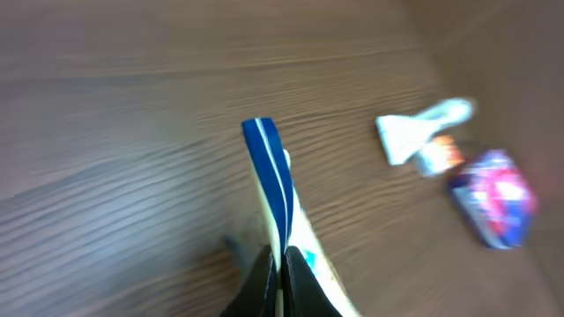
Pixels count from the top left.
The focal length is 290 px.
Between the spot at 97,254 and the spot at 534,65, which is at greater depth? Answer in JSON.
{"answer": "spot at 534,65"}
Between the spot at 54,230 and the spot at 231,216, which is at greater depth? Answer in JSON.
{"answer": "spot at 231,216"}
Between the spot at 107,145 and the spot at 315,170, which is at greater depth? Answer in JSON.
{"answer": "spot at 315,170"}
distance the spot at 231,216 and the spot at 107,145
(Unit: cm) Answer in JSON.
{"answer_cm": 14.5}
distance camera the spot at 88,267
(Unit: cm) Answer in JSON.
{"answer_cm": 24.8}
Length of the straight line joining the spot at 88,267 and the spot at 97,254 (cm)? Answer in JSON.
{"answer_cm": 1.1}
